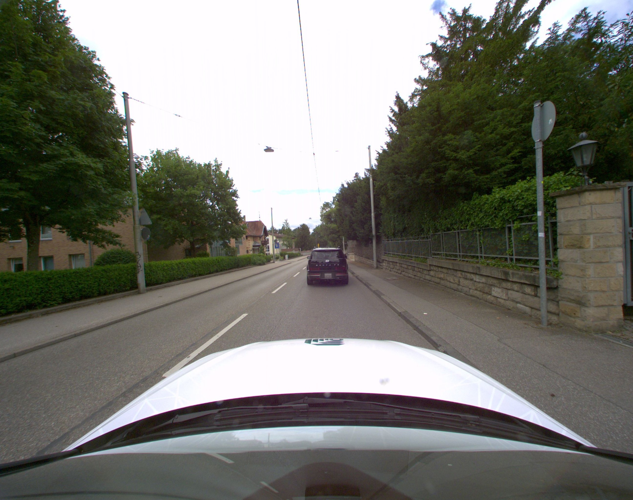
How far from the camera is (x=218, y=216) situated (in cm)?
2112

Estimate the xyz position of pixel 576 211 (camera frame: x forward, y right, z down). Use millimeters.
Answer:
(3464, 3745, -538)

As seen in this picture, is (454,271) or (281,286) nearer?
(454,271)

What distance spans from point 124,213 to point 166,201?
448 inches

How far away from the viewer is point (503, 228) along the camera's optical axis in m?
5.09

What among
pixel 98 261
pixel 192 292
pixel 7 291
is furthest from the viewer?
pixel 98 261

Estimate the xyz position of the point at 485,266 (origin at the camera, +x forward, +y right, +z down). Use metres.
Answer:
(5.49, 3.81, 0.40)

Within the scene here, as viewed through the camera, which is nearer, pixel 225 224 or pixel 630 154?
pixel 630 154

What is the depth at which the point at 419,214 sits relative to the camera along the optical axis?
917cm

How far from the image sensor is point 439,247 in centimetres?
828

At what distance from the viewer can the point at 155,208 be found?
1952 centimetres

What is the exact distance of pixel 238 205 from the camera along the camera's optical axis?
23.7 m

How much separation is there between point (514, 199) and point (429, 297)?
3.04m

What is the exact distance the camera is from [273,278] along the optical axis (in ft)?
49.1

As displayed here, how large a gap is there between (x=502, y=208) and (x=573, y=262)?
168 centimetres

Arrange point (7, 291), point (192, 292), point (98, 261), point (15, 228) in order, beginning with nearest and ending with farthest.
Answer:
1. point (7, 291)
2. point (192, 292)
3. point (15, 228)
4. point (98, 261)

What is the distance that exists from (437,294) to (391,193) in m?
3.90

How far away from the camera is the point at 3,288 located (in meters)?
6.56

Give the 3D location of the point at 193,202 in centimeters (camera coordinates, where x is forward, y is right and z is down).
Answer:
(1883, -1015, -366)

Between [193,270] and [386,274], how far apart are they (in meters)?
12.5

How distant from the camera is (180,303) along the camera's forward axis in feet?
28.9

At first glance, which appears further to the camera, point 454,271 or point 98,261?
point 98,261

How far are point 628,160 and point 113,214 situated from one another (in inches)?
641
